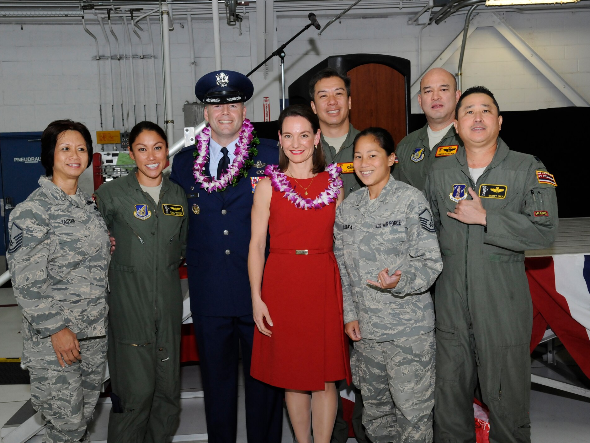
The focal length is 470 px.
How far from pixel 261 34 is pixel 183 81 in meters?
1.72

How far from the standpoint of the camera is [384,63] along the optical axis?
3505mm

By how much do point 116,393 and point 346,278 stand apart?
4.37 ft

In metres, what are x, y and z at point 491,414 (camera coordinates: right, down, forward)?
(0.92, 0.90, 2.19)

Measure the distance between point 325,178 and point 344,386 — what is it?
145 cm

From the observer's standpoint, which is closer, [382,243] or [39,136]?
[382,243]

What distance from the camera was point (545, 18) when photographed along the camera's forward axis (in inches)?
291

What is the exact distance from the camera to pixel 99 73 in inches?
286

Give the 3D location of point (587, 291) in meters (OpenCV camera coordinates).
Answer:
(1.72, 0.41, 2.76)

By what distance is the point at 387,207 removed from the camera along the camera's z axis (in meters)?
2.15

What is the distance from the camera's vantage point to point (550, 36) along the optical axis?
743cm

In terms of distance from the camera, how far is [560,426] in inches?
117

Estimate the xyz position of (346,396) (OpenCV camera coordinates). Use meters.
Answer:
(0.32, 1.09, 2.92)

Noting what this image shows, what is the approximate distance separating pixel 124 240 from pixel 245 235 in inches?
24.3

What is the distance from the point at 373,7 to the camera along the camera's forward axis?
7106 millimetres

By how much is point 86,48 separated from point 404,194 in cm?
682

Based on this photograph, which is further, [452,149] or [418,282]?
[452,149]

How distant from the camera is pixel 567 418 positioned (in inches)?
121

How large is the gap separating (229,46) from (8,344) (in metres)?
5.07

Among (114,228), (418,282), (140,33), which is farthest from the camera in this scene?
(140,33)

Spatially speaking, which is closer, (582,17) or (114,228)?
(114,228)

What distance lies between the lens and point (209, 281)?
232 centimetres

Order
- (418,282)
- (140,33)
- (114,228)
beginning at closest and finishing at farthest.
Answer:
1. (418,282)
2. (114,228)
3. (140,33)
